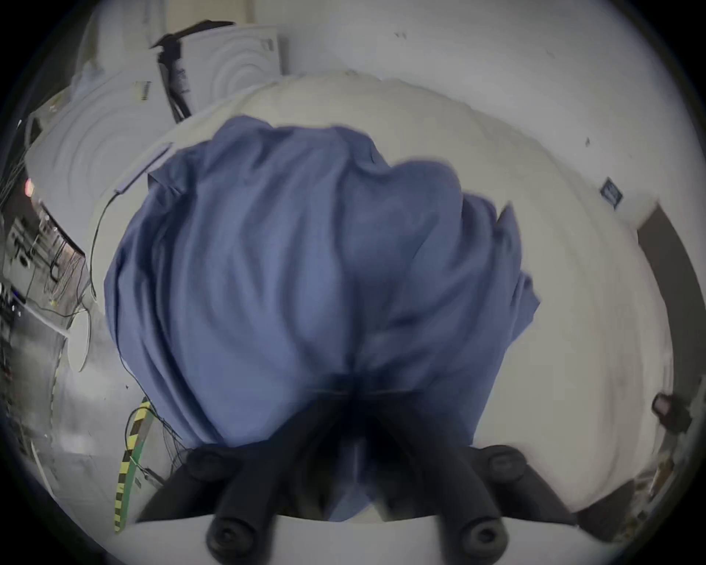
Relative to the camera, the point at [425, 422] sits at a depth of 63 mm.
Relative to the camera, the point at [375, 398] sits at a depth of 85 mm.
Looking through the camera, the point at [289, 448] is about 50 mm away.
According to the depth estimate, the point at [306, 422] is 66 mm from the camera.
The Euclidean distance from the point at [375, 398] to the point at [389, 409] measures 16 mm.
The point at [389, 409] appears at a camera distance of 70 mm.
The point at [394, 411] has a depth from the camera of 70 mm.
